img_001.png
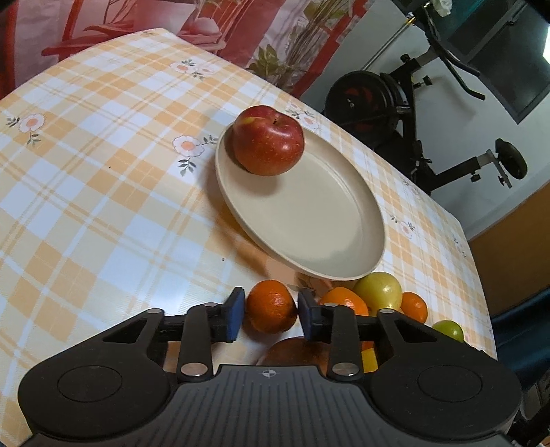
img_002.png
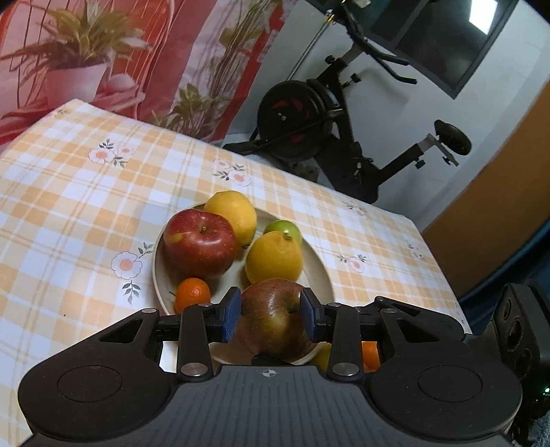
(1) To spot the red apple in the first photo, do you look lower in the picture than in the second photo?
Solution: no
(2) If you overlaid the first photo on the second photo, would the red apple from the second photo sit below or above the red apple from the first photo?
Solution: below
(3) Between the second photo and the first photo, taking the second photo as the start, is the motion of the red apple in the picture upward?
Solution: yes
